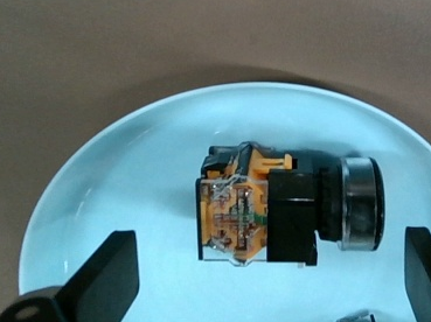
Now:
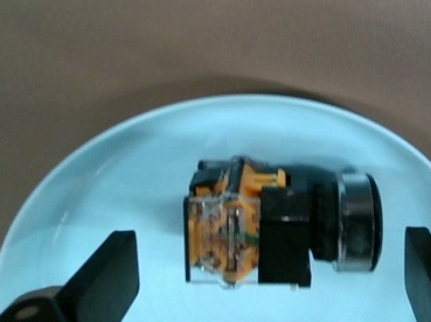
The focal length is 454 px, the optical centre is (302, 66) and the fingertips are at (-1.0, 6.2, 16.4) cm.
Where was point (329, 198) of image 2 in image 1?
[334, 181]
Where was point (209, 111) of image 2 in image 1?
[218, 98]
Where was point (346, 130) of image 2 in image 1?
[349, 115]
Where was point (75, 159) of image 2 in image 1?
[89, 148]
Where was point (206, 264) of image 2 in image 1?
[217, 243]
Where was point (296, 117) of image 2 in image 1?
[301, 103]
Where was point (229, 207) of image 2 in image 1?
[238, 188]
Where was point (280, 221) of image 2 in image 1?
[287, 201]
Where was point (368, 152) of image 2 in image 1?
[371, 136]
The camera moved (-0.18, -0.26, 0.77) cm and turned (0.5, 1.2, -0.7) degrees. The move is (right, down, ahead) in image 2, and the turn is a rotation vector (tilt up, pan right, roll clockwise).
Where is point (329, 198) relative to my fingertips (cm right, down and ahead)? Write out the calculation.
Match in image 1: (334, 181)
Lens distortion: small
With the camera's turn undone = (334, 181) rotated by (-0.5, -1.2, 0.7) degrees = (323, 185)
Shift in y = 185 - 198 = -13 px
Pixels from centre = 185 - 66 = 119 px
Depth = (focal length · move down - pixels from centre · move ahead) / shift = (454 · (-0.26) - 119 · 0.77) / (-13) = (-118.04 - 91.63) / (-13) = -209.67 / (-13) = 16.1 cm
Right of the camera = (x - centre x) · depth / focal length = (329 - 302) · 16.1 / 454 = 1.0 cm
Down from the camera = (y - centre y) · depth / focal length = (198 - 66) · 16.1 / 454 = 4.7 cm
Offset = (right, down, depth) - fingertips = (1.0, 4.7, 16.1) - (-1.0, 6.2, 16.4) = (2.0, -1.5, -0.3) cm
Between the fingers? maybe
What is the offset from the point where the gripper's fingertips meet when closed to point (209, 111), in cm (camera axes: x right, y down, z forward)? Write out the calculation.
Match in image 1: (218, 98)
Lens distortion: small, but the shift is too small to rely on once the turn is undone
Estimated depth ≈ 15.9 cm
Right of the camera = (x - centre x) · depth / focal length = (209 - 302) · 15.9 / 454 = -3.3 cm
Down from the camera = (y - centre y) · depth / focal length = (111 - 66) · 15.9 / 454 = 1.6 cm
Offset = (right, down, depth) - fingertips = (-3.3, 1.6, 15.9) - (-1.0, 6.2, 16.4) = (-2.3, -4.6, -0.5) cm
Between the fingers? no
